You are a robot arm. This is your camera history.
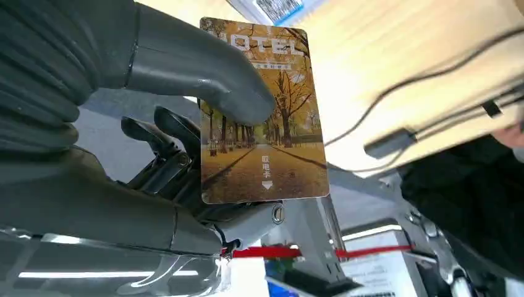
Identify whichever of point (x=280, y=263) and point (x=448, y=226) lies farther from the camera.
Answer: point (x=280, y=263)
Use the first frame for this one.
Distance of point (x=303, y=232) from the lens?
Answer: about 53 inches
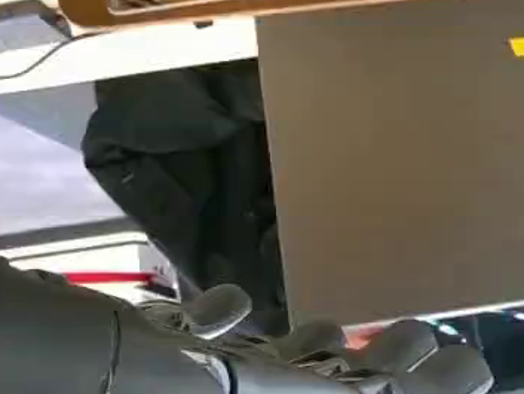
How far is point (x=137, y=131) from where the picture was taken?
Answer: about 35 inches
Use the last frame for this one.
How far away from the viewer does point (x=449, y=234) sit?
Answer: about 12 inches
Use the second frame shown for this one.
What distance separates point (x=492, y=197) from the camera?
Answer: about 12 inches
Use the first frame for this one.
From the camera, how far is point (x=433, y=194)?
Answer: about 29 inches
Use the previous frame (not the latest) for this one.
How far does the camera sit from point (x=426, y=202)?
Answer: about 29 inches
